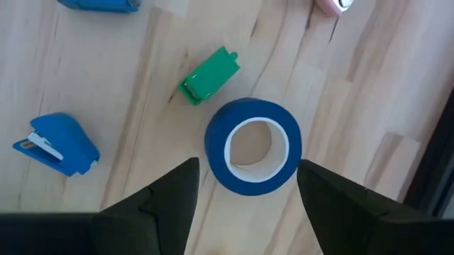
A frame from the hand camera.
Turning the image 90 degrees clockwise, in which half would the blue stapler seen at x=56, y=145 land, top or bottom?
Answer:
top
If a person described the green stapler seen at x=208, y=74 as being to the left of the blue stapler seen at x=56, y=145 here, did they make an error?
Answer:
yes
